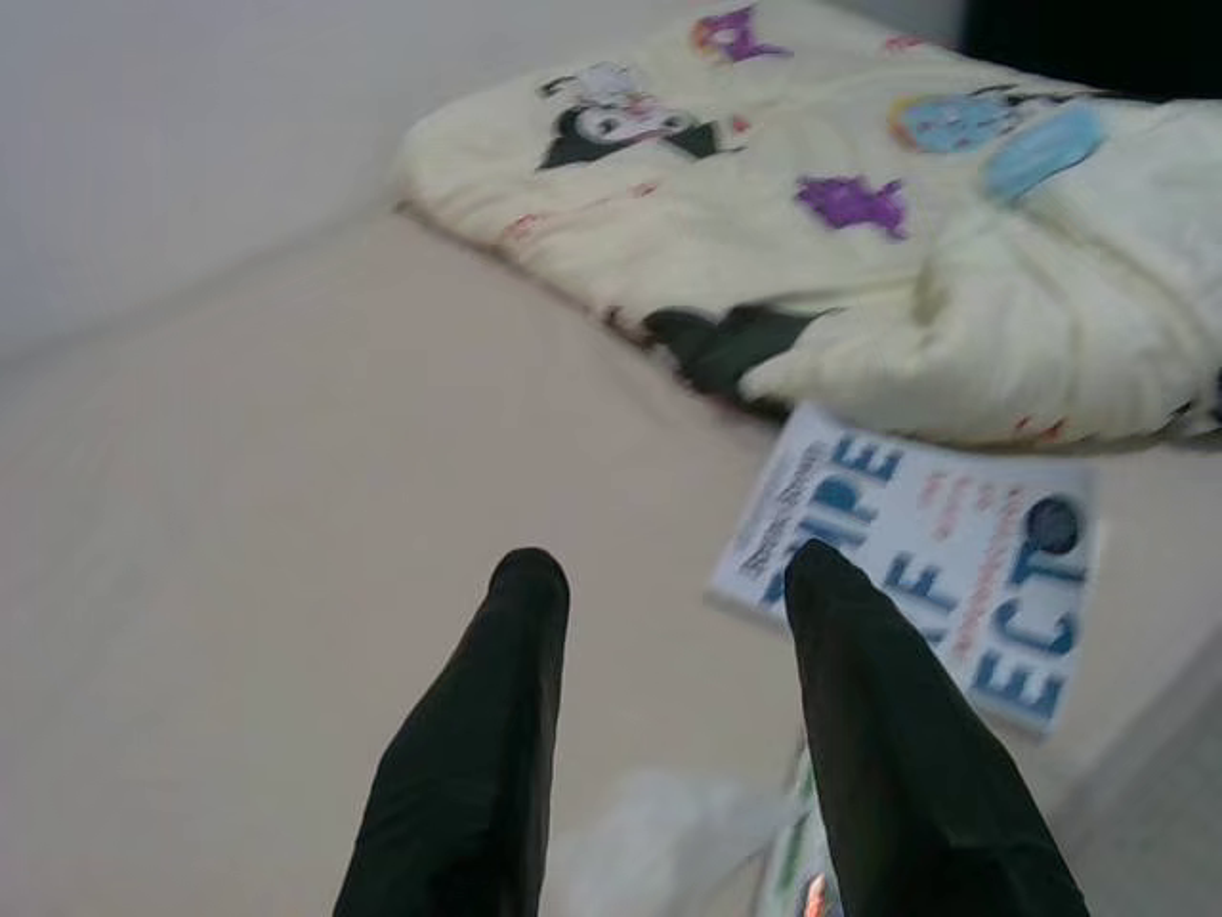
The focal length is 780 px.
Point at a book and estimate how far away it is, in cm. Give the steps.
Pixel: (938, 554)
Edges: (762, 473), (1081, 610)
Size in pixels = sqrt((1081 - 762)^2 + (610 - 473)^2) = 347 px
True size: about 18.8 cm
Depth = focal length * true size / size in pixels = 780 * 18.8 / 347 = 42.3 cm
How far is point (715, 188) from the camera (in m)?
0.71
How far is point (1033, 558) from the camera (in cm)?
42.4
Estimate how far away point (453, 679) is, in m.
0.07
